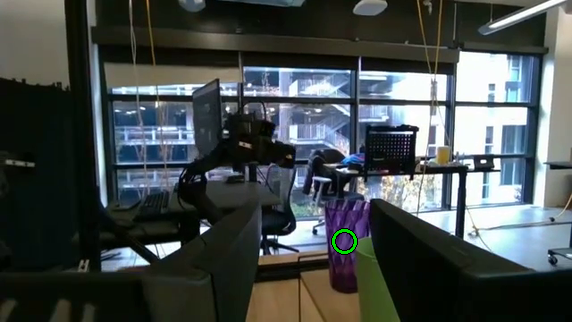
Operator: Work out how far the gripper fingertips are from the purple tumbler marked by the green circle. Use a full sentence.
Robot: From the end effector fingertips to the purple tumbler marked by the green circle it is 44.6 centimetres.
